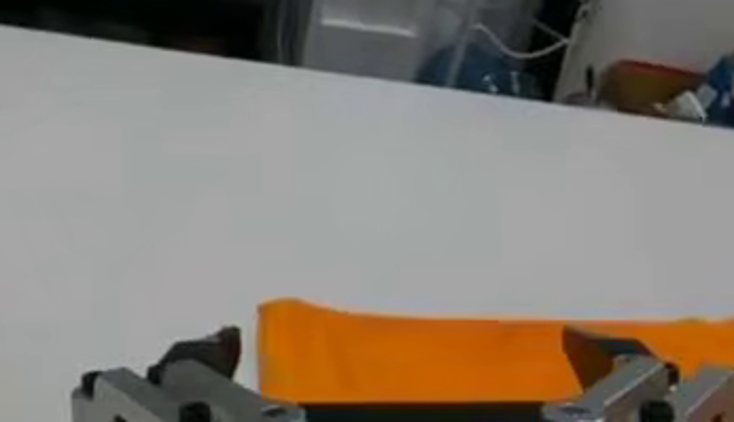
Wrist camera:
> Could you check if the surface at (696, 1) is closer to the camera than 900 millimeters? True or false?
False
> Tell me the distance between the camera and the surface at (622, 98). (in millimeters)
2166
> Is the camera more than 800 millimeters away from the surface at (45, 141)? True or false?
False
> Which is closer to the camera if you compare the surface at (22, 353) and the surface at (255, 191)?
surface at (22, 353)
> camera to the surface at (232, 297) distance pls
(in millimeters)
317
